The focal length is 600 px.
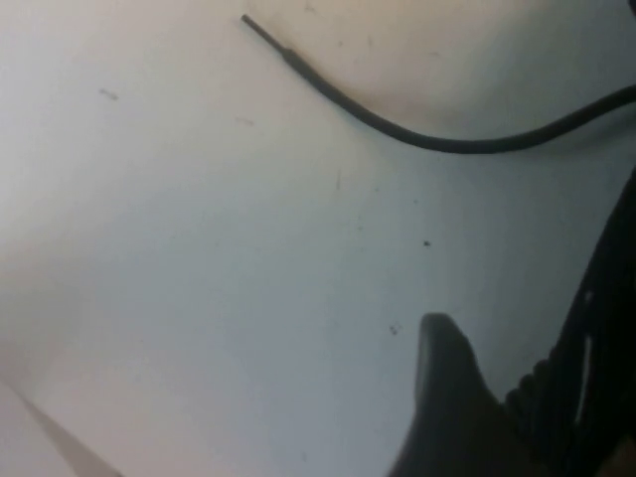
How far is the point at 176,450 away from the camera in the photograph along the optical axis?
0.788ft

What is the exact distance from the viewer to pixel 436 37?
0.179 metres

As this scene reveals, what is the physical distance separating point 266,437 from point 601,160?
14.6 centimetres

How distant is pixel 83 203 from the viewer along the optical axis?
9.44 inches

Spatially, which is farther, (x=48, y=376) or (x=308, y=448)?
(x=48, y=376)

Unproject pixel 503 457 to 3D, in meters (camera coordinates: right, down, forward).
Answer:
(0.023, 0.025, 0.072)

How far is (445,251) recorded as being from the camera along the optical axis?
18.7 cm

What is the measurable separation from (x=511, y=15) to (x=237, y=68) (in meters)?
0.089

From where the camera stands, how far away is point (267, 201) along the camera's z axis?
0.683 ft

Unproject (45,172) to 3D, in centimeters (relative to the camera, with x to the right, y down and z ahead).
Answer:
(-10.7, -3.0, 24.5)

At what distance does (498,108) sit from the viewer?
0.176 meters

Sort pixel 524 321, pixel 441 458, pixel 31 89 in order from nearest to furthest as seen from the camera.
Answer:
1. pixel 441 458
2. pixel 524 321
3. pixel 31 89

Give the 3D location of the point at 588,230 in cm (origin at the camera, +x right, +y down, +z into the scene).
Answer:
(7.9, -0.4, 17.0)

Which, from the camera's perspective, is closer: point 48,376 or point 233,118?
point 233,118

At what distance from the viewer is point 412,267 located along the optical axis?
0.192m

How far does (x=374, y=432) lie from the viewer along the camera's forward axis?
0.206 m

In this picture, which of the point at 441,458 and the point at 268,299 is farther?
the point at 268,299

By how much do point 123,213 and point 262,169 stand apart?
0.063 metres

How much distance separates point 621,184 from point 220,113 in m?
0.129

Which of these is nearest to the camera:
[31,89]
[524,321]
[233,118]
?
[524,321]

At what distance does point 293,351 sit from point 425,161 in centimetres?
8.1

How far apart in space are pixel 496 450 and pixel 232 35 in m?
0.170

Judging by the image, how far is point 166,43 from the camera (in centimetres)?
21.5
